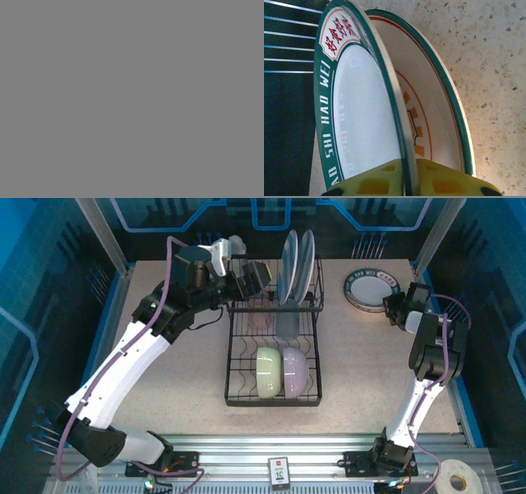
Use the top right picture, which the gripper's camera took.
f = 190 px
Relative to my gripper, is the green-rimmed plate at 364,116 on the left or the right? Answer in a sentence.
With respect to the fingers, the green-rimmed plate at 364,116 is located on the left.
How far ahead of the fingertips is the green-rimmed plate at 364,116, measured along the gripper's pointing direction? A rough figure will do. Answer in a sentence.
The forward distance from the fingertips along the gripper's axis to the green-rimmed plate at 364,116 is 8 cm.
